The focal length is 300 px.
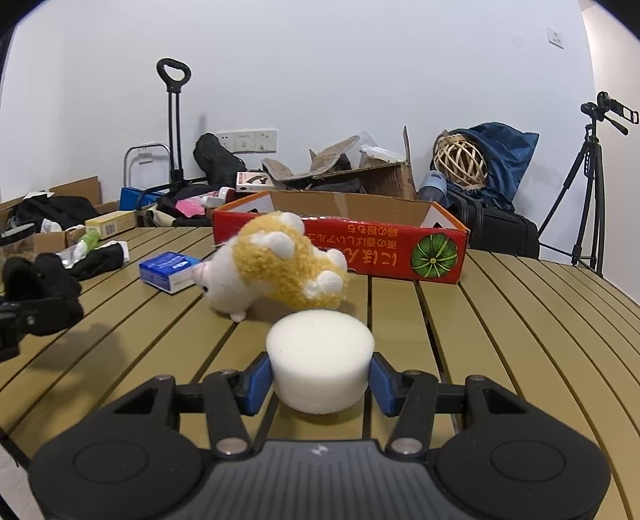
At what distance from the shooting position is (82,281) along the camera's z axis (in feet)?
1.10

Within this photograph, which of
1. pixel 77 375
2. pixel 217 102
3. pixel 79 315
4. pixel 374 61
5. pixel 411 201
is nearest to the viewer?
pixel 79 315

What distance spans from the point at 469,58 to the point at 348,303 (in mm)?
1146

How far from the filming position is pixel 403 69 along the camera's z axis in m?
0.85

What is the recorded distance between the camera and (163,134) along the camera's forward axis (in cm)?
104.9

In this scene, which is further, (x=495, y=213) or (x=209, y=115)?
(x=209, y=115)

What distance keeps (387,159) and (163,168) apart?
988 mm

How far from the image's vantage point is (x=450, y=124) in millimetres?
910

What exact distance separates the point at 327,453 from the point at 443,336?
22.7 centimetres

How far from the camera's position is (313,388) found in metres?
0.13

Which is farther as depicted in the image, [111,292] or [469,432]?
[111,292]

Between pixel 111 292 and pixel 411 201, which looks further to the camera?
pixel 411 201

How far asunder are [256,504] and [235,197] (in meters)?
0.78

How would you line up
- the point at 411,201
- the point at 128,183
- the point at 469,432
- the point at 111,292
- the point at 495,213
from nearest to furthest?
the point at 469,432
the point at 111,292
the point at 411,201
the point at 495,213
the point at 128,183

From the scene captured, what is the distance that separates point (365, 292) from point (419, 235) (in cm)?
9.5

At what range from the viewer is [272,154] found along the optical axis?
1060mm

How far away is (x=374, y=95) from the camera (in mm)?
912

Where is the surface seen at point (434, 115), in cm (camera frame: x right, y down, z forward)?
(41.6, -64.2, 90.6)

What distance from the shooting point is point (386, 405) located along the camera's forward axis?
0.10 m

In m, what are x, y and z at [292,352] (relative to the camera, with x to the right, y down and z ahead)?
(-0.014, 0.029, 0.134)

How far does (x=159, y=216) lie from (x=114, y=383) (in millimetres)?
672

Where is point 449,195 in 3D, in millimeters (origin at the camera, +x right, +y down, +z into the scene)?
(309, -226, 649)

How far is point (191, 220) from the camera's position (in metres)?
0.66
